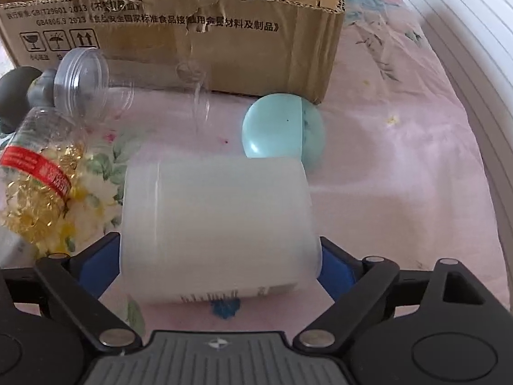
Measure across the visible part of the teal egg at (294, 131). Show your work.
Real span ≈ 5.0 cm
Edge pixels: (243, 119), (324, 139)
Span in pixels = sqrt((324 - 243)^2 + (139 - 119)^2) = 83 px
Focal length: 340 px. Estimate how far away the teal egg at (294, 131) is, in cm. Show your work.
Distance = focal length * real span / span in pixels = 340 * 5.0 / 83 = 20.5 cm
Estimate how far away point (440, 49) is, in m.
0.41
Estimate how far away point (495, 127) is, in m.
0.31
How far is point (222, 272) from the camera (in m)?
0.11
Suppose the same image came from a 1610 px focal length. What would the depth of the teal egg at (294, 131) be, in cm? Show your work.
Distance = focal length * real span / span in pixels = 1610 * 5.0 / 83 = 97.0 cm
